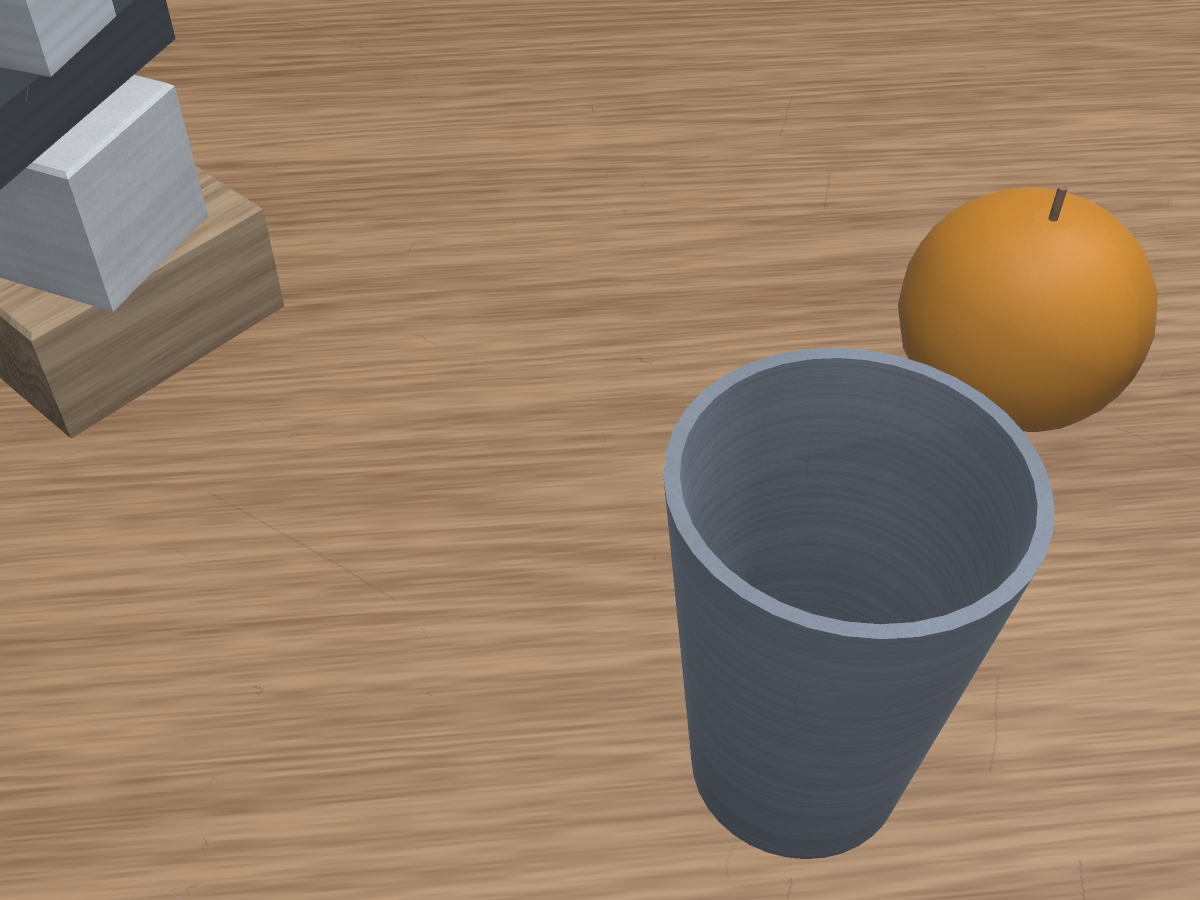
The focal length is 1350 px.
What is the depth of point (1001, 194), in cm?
37.5
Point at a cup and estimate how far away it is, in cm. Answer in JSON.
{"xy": [848, 539], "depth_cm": 30.1}
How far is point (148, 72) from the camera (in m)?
0.526
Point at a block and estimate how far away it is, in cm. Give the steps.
Position in the image: (104, 200)
Endpoints: (19, 282), (187, 137)
Size in the image = sqrt((187 - 19)^2 + (282 - 137)^2) = 222 px
Physical size: about 6.1 cm
Depth = focal length * physical size / size in the image = 1350 * 6.1 / 222 = 37.1 cm
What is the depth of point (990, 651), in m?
0.343
